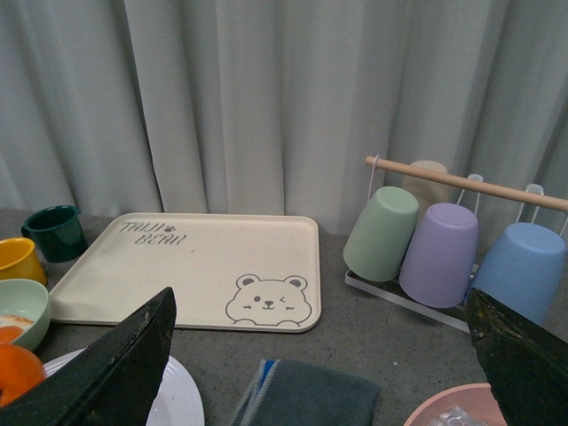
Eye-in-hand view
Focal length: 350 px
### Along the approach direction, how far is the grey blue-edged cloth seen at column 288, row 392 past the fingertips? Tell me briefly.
145 mm in the pointing direction.

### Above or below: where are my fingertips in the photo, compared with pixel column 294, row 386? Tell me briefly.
The fingertips appear above pixel column 294, row 386 in the photo.

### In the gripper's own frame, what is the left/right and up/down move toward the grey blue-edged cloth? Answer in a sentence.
The move is 4 mm to the left and 264 mm down.

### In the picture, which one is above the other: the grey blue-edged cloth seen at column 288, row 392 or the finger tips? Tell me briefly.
In the picture, the finger tips are above the grey blue-edged cloth seen at column 288, row 392.

